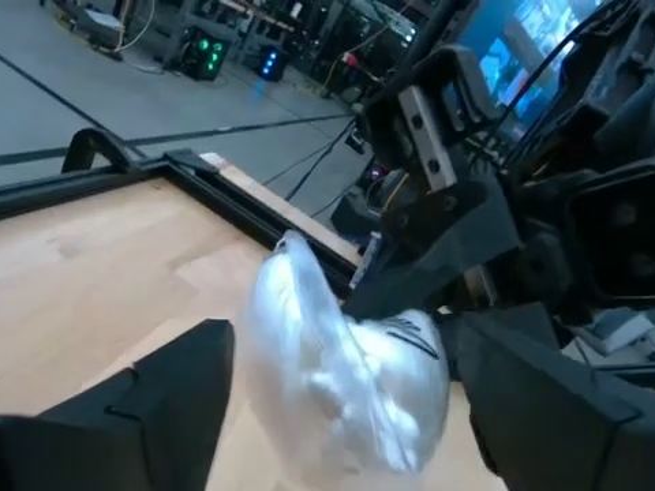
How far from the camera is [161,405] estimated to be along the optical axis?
0.206 ft

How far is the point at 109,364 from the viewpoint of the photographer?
0.962ft

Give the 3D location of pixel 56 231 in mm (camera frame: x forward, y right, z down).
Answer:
(369, -235, -12)

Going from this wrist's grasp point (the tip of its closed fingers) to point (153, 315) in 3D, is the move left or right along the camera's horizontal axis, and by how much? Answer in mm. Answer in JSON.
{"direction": "left", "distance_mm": 146}

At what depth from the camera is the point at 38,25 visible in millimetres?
3383

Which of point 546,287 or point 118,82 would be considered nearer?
point 546,287

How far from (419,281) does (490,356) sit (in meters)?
0.063

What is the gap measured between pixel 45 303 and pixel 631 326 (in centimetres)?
95.5

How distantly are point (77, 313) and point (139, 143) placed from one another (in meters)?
2.613

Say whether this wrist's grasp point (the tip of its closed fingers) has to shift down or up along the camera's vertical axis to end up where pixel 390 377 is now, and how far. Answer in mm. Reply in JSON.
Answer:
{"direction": "down", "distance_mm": 19}

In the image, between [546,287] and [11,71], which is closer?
[546,287]

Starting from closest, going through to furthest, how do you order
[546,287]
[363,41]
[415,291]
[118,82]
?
[415,291] < [546,287] < [118,82] < [363,41]

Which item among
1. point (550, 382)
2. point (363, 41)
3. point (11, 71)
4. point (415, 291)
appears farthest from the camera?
point (363, 41)

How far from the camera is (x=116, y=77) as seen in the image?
3.335m

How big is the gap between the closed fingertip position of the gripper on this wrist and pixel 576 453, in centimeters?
5.5

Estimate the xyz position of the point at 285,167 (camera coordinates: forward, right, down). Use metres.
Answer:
(3.671, -0.350, -0.650)

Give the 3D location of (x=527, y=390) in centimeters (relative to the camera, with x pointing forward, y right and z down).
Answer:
(8.0, 3.5, 2.6)

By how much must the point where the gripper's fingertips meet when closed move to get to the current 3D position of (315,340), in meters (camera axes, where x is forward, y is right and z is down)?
(0.018, -0.008, 0.007)

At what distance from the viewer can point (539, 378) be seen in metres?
0.076

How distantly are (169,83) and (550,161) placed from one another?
418.7cm

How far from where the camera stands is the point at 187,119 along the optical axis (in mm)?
3386

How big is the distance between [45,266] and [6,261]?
0.027m

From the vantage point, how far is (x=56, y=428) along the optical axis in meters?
0.040

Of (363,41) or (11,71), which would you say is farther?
(363,41)

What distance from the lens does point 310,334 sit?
0.128m

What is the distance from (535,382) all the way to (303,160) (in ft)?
13.396

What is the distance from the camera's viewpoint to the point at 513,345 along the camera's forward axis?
8.7 centimetres
